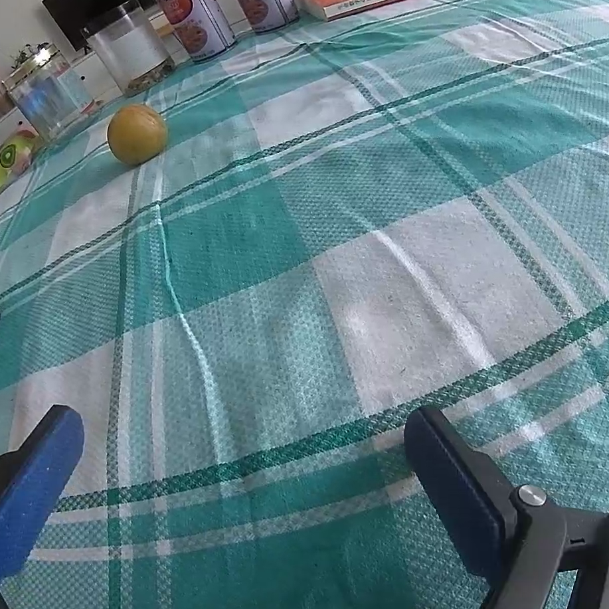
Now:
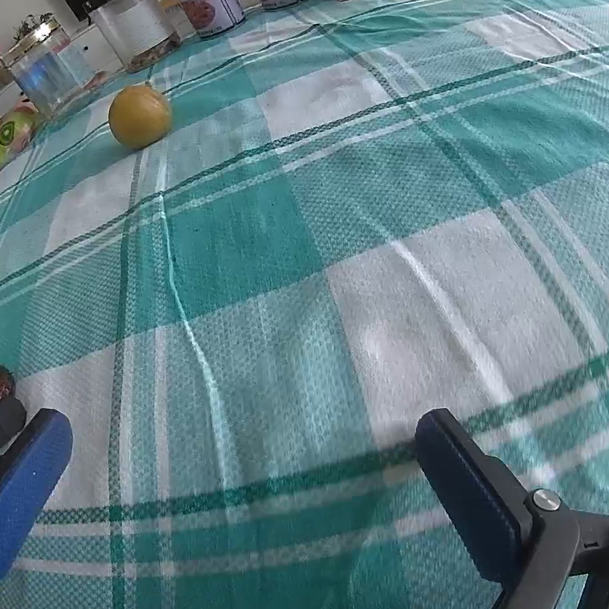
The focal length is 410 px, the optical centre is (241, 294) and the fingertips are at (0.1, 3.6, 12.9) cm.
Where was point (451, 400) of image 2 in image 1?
[434, 366]
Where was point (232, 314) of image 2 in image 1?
[224, 305]
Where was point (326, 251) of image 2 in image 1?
[312, 243]
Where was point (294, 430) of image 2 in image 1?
[285, 404]
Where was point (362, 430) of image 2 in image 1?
[350, 399]
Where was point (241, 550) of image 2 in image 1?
[235, 523]
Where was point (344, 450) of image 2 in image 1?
[333, 419]
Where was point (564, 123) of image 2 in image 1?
[536, 117]
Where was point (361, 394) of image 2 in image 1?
[348, 367]
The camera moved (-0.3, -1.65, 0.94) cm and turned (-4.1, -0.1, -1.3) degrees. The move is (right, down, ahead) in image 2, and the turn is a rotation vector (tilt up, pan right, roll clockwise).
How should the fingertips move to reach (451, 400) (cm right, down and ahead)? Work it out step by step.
Match in image 1: (434, 366)
Lens distortion: too large to triangulate
Estimated depth ≈ 11.1 cm
Right of the camera ≈ 6.4 cm
Down from the camera ≈ 3.3 cm
Offset = (right, down, depth) − fingertips = (6.4, 3.3, 11.1) − (0.1, 3.6, 12.9) = (6.3, -0.3, -1.8) cm
Between the fingers? no
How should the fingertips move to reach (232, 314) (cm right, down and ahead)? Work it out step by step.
Match in image 1: (224, 305)
Lens distortion: small
Without the rotation = (224, 305) rotated by (4.1, 0.1, 1.3) degrees = (225, 275)
Shift in y = 275 − 314 = -39 px
Pixels from centre = 275 − 294 = -19 px
Depth = (focal length × move down − pixels from centre × move ahead) / shift = (410 × (-1.65) − (-19) × 0.94) / (-39) = (-676.5 − (-17.86)) / (-39) = -658.64 / (-39) = 16.9 cm
Right of the camera = (x − centre x) × depth / focal length = (232 − 241) × 16.9 / 410 = -0.4 cm
Down from the camera = (y − centre y) × depth / focal length = (314 − 294) × 16.9 / 410 = 0.8 cm
Offset = (right, down, depth) − fingertips = (-0.4, 0.8, 16.9) − (0.1, 3.6, 12.9) = (-0.5, -2.8, 4.0) cm
Between the fingers? no
